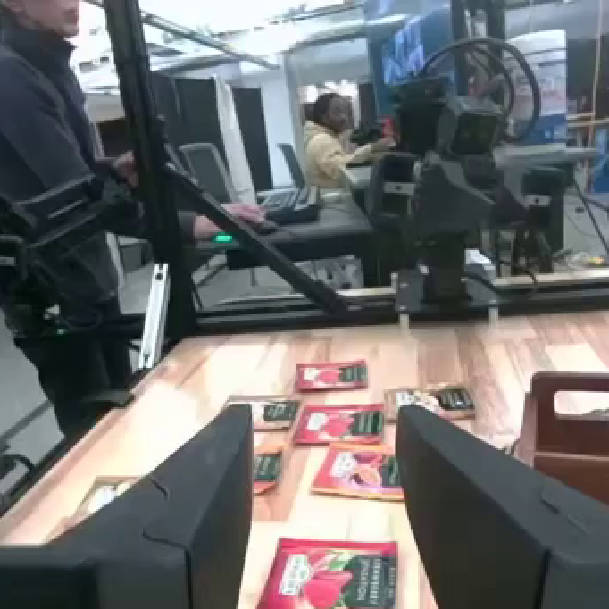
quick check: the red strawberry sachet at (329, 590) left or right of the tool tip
right
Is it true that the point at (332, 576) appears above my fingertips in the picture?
no
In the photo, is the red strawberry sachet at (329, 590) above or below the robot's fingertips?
below
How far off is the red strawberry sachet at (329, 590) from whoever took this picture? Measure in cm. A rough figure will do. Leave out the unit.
33
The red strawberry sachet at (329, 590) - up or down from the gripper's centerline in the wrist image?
down
